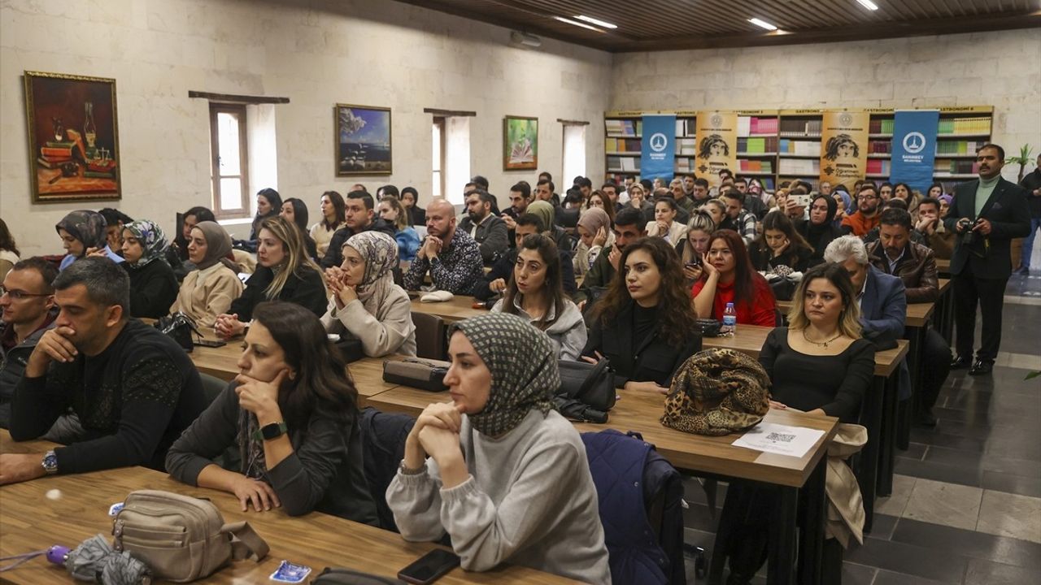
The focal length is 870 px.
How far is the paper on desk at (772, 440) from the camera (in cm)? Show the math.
Edges: (731, 444), (824, 432)
Real size ≈ 30.3 cm
Size in the image = √((824 - 731)² + (444 - 432)²) = 94 px
Depth = focal length · real size / size in the image = 870 · 30.3 / 94 = 280.4 cm
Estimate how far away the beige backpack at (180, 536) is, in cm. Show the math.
Edges: (111, 515), (269, 549)
Real size ≈ 34.8 cm
Size in the image = √((269 - 111)² + (549 - 515)²) = 162 px
Depth = focal length · real size / size in the image = 870 · 34.8 / 162 = 186.9 cm
